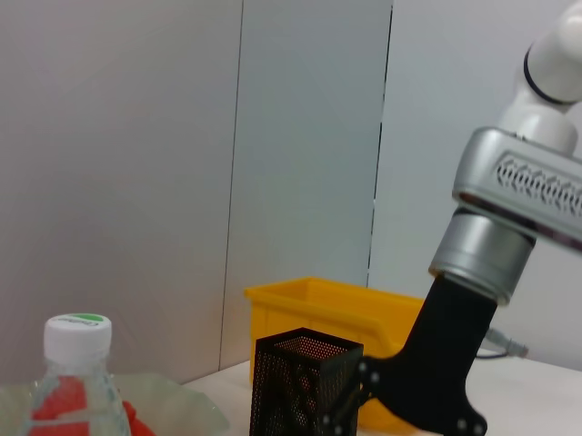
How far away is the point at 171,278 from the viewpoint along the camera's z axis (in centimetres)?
63.6

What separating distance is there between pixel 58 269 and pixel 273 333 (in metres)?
0.25

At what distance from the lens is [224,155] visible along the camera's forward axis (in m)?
0.69

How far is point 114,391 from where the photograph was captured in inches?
11.34

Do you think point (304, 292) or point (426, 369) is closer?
point (426, 369)

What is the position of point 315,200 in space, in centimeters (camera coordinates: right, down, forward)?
(4.8, -3.2, 87.3)

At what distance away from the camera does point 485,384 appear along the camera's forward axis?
0.75 meters

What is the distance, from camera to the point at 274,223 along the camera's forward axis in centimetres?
78.7

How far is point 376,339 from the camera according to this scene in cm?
56.2

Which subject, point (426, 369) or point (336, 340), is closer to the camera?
point (426, 369)

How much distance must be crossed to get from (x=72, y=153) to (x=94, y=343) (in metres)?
0.29

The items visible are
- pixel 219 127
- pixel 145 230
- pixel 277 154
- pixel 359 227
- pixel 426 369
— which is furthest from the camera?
pixel 359 227

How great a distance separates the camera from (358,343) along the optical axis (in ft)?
1.68

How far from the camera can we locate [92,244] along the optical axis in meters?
0.55

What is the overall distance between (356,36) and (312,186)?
0.899 feet

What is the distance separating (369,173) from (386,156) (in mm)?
48

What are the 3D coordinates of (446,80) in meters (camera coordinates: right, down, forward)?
(0.279, -0.243, 0.965)

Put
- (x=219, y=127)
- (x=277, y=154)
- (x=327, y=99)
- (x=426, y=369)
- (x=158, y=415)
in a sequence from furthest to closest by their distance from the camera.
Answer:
(x=327, y=99) → (x=277, y=154) → (x=219, y=127) → (x=158, y=415) → (x=426, y=369)

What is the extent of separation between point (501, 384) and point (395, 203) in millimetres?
381

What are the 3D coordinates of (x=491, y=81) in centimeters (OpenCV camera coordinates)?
(34.1, -23.0, 92.3)

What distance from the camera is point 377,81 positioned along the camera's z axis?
100.3cm

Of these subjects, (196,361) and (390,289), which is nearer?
(196,361)

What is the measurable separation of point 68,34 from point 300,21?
38.2cm
